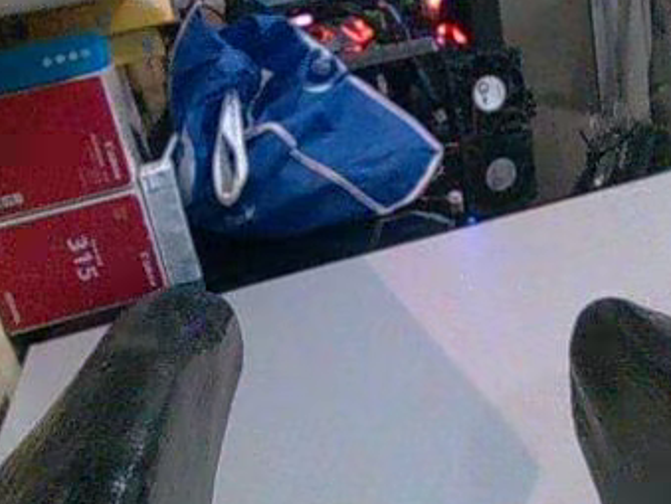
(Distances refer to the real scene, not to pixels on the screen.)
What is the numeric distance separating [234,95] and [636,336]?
0.76 metres

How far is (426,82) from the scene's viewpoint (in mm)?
1058

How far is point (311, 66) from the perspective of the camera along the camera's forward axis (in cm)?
85.5

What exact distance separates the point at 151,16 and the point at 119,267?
28.3 centimetres

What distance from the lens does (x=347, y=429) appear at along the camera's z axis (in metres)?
0.46

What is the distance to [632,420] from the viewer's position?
0.278 feet

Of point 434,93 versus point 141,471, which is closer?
point 141,471

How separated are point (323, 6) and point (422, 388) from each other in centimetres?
90.1

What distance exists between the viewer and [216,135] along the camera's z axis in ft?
2.61

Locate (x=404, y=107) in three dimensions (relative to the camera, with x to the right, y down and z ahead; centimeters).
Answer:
(9.3, -19.2, 107.8)

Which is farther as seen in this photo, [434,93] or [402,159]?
[434,93]

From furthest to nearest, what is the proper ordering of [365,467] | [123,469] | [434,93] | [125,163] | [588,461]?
[434,93], [125,163], [365,467], [588,461], [123,469]

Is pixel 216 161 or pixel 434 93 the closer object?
pixel 216 161

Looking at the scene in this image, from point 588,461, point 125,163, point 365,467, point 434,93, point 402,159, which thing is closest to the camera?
point 588,461

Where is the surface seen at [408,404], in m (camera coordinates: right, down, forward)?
(0.043, 0.089, 0.470)

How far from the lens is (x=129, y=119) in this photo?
805 mm

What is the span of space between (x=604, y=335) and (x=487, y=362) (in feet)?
1.35

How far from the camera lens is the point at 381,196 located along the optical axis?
0.84 meters

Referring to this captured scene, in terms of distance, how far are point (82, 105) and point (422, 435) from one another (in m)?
0.45

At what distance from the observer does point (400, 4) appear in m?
1.30

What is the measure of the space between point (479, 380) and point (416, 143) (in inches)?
16.82

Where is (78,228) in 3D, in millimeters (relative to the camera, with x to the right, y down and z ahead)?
(-232, -22, 732)

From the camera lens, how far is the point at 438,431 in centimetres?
43.8
